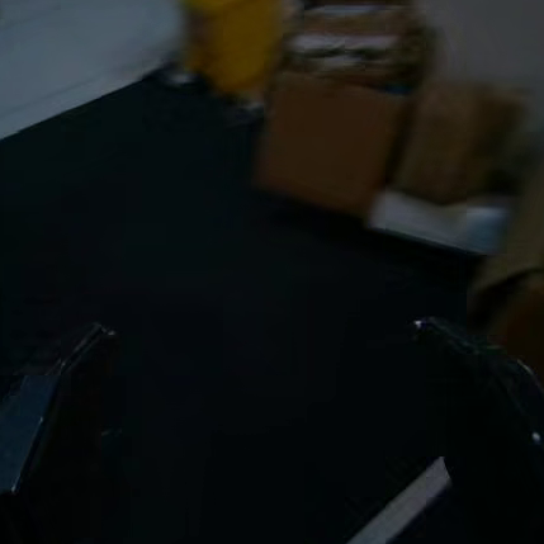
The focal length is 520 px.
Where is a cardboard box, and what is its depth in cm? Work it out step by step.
Pixel: (331, 131)
Edges: (265, 127), (388, 158)
Size in the image = √((388 - 265)² + (158 - 127)²) = 127 px
Physical size ≈ 24.4 cm
Distance from the camera = focal length · physical size / size in the image = 520 · 24.4 / 127 = 99.9 cm
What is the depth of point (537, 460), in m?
0.071
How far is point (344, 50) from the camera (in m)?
0.933
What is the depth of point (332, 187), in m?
1.033
